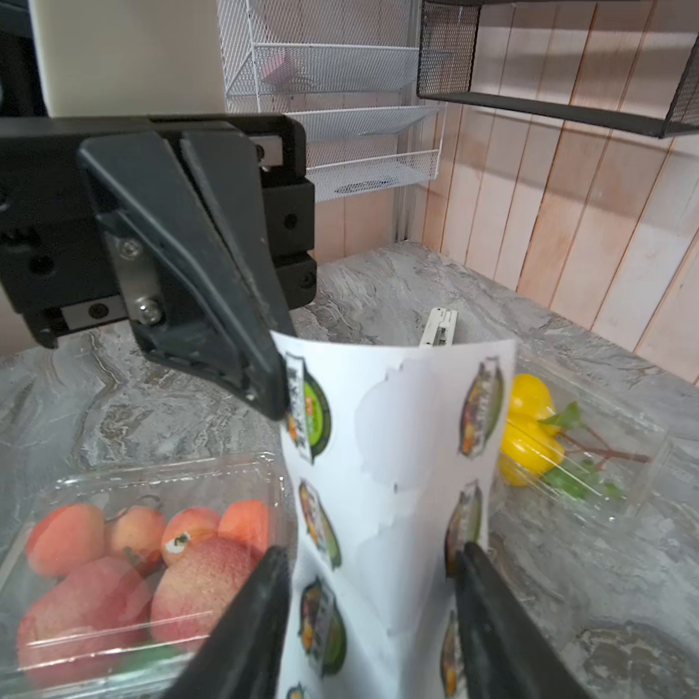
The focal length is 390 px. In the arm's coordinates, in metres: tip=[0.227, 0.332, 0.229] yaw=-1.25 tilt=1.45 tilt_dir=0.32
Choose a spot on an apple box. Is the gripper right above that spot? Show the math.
Apple box: at (129, 545)
Spot straight below the gripper: (377, 567)
Error right in the picture ≈ -0.165 m
Error up in the picture ≈ 0.098 m
Picture right, in the arm's axes = (cos(yaw), sin(yaw)) = (cos(-1.25), sin(-1.25)) = (0.315, -0.949)
Picture up, in the arm's axes = (-sin(yaw), cos(yaw)) = (0.949, 0.315)
Move = error right · picture right + error up · picture up = -0.165 · (0.315, -0.949) + 0.098 · (0.949, 0.315) = (0.041, 0.187) m
New position = tip + move = (0.227, 0.332) + (0.041, 0.187) = (0.268, 0.519) m
Distance to move = √(0.041² + 0.187²) = 0.191 m
Lined up (within 0.02 m)? 0.191 ≥ 0.02, so no
